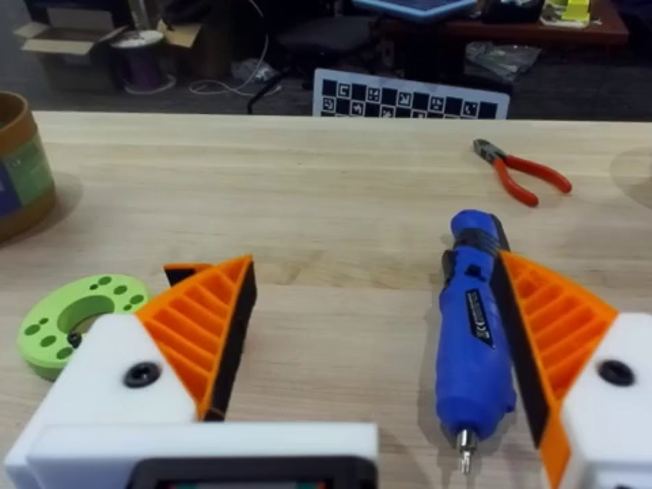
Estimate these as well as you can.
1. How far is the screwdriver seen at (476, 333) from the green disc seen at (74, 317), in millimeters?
About 294 millimeters.
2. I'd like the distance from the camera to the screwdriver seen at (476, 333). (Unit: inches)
About 12.0 inches.
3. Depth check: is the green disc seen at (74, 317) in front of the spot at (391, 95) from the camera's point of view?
Yes.
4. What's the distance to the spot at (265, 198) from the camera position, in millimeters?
About 516 millimeters.
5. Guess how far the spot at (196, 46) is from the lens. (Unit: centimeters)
About 338.9 centimeters.
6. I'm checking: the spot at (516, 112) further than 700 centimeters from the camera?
No.
